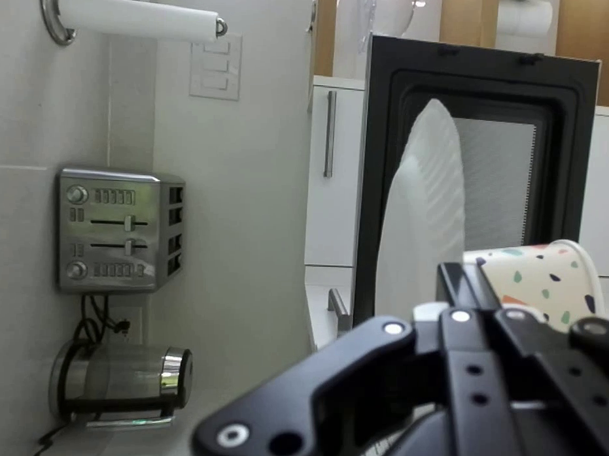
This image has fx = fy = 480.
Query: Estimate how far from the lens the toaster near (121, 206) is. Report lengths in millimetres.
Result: 943 mm
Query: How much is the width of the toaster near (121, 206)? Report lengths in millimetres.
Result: 249 mm
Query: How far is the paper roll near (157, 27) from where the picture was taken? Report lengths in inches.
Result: 36.5 in
